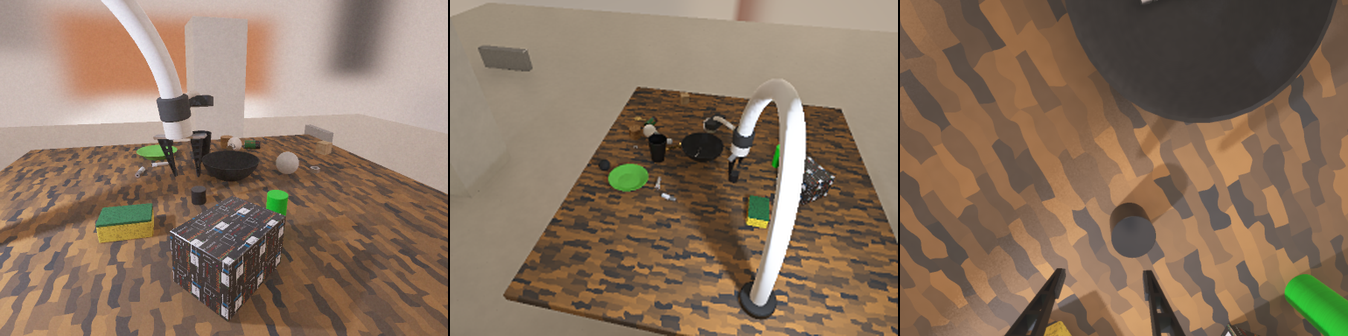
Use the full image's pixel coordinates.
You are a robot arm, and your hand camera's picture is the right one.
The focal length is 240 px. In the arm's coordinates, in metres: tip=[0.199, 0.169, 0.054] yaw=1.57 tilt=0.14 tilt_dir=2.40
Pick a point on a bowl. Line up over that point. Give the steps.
Bowl: pixel (1199, 49)
Where the gripper would land: (1103, 229)
Error right in the image ≈ 0.076 m
Error up in the image ≈ 0.152 m
Image right, in the arm's axes = (cos(yaw), sin(yaw)) = (cos(1.57), sin(1.57)) = (0.001, 1.000)
Image up, in the arm's axes = (-sin(yaw), cos(yaw)) = (-1.000, 0.001)
Move = error right × image right + error up × image up = 0.076 × (0.001, 1.000) + 0.152 × (-1.000, 0.001) = (-0.152, 0.076) m
Target = tip + move = (0.199, 0.169) + (-0.152, 0.076) = (0.047, 0.245) m
Length of the move = √((-0.152)² + 0.076²) = 0.170 m
Already lined up (within 0.02 m)? 0.170 ≥ 0.02, so no
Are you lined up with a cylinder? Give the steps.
Cylinder: pixel (1131, 230)
Where the gripper would land: (1103, 229)
Error right in the image ≈ 0.022 m
Error up in the image ≈ 0.014 m
Image right, in the arm's axes = (cos(yaw), sin(yaw)) = (cos(1.57), sin(1.57)) = (0.001, 1.000)
Image up, in the arm's axes = (-sin(yaw), cos(yaw)) = (-1.000, 0.001)
Move = error right × image right + error up × image up = 0.022 × (0.001, 1.000) + 0.014 × (-1.000, 0.001) = (-0.014, 0.022) m
Target = tip + move = (0.199, 0.169) + (-0.014, 0.022) = (0.185, 0.191) m
Length of the move = √((-0.014)² + 0.022²) = 0.026 m
Lined up (within 0.02 m)? 0.026 ≥ 0.02, so no
